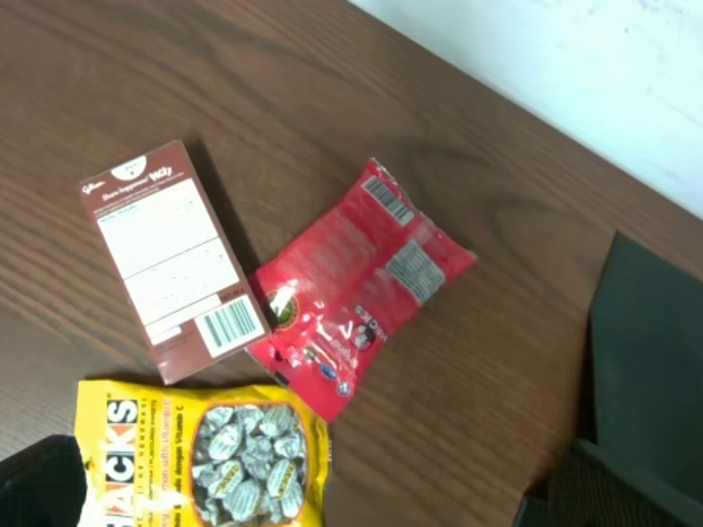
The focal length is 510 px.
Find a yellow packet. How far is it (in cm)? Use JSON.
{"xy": [206, 458], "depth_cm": 33.1}
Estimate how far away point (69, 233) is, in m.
0.357
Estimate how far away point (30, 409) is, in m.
0.335
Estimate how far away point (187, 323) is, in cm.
33.6
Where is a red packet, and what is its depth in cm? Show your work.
Pixel: (349, 280)
Edges: (269, 371), (421, 214)
Size in the image = √((421 − 269)² + (371 − 214)²) = 219 px
Real size ≈ 16.0 cm
Distance = focal length × real size / size in the image = 510 × 16.0 / 219 = 37.3 cm
